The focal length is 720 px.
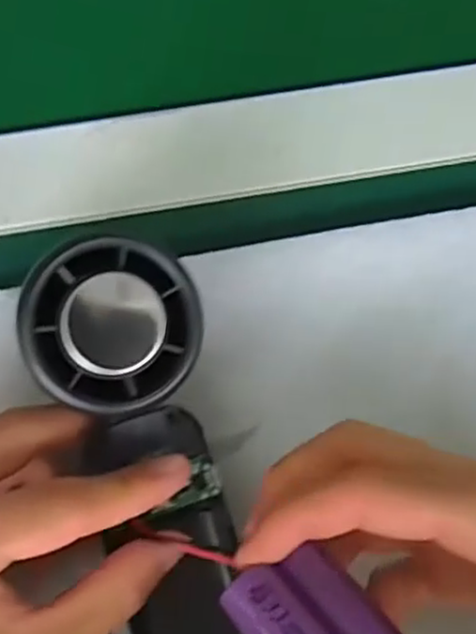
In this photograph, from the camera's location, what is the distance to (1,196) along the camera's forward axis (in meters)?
0.284

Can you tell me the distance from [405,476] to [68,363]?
99 mm

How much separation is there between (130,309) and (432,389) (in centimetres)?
12.3

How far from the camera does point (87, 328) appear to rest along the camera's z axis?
20.9 cm

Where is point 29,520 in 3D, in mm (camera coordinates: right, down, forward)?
(-58, 57, 196)

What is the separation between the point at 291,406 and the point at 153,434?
0.058 m

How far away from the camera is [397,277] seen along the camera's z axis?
276mm

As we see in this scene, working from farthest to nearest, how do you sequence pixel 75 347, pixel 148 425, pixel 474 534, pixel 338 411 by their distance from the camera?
pixel 338 411
pixel 148 425
pixel 75 347
pixel 474 534

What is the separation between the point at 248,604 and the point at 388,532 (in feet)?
0.139

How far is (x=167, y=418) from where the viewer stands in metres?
0.237

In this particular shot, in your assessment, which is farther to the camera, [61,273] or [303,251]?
[303,251]

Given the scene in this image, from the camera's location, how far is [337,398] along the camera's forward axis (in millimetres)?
268

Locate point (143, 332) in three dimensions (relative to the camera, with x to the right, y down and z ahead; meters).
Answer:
(-0.028, 0.005, 0.213)

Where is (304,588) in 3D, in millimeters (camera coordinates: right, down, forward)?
(19, 77, 203)

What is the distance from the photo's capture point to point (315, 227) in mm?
282

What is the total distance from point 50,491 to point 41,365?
3.7 centimetres

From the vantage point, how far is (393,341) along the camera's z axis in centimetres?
27.1

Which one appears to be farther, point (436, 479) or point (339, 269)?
point (339, 269)

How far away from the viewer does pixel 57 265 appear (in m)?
0.208

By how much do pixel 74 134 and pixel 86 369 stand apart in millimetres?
123

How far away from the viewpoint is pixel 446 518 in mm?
190

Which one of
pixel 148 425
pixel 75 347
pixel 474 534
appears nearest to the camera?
pixel 474 534

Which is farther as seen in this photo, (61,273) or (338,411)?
(338,411)
